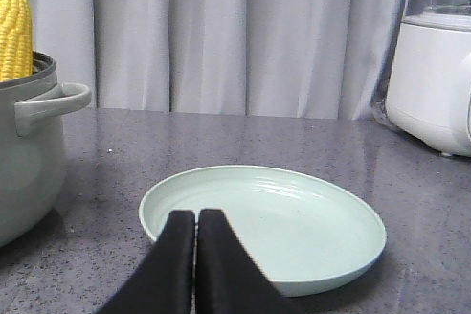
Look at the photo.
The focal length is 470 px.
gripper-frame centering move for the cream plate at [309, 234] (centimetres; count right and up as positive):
9.8, -16.2
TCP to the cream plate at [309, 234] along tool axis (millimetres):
243
